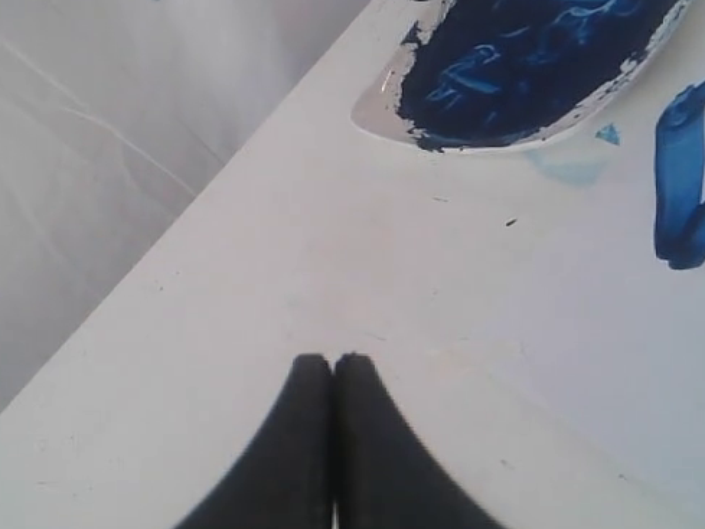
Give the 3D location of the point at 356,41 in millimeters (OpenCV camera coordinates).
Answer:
(5, -226, 707)

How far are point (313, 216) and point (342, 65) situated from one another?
0.689ft

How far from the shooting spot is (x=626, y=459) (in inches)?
12.24

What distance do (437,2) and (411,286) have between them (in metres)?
0.298

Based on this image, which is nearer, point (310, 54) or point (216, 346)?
point (216, 346)

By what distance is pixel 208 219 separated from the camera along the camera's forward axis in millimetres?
659

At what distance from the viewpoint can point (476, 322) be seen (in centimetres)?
40.1

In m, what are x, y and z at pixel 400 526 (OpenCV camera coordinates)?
(0.005, 0.026, 0.072)

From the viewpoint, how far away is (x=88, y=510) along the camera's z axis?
501 millimetres

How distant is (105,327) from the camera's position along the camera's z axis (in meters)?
0.646

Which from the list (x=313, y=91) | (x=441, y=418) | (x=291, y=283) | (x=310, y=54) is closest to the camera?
(x=441, y=418)

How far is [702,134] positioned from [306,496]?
371 mm

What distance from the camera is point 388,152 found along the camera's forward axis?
549mm

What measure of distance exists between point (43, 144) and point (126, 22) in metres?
0.147

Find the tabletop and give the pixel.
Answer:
[224, 265]

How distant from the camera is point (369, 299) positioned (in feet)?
1.515

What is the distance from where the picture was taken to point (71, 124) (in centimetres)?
69.7
